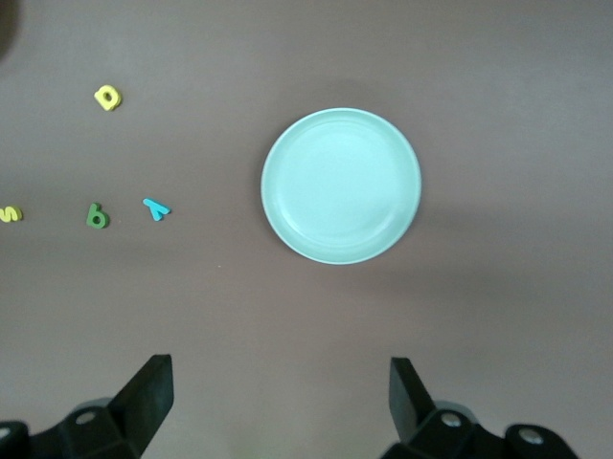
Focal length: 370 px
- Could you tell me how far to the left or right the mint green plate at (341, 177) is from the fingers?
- 5.6 cm right, more or less.
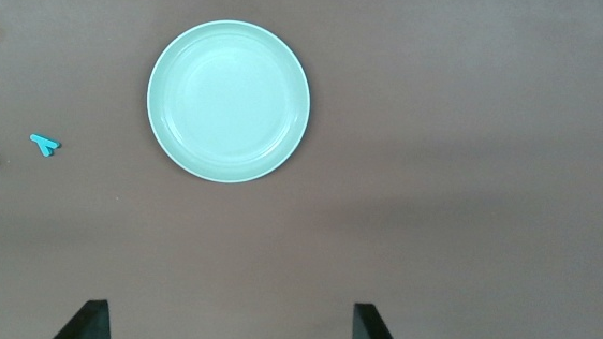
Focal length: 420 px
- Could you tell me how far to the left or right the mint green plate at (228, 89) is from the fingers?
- 2.9 cm left, more or less.
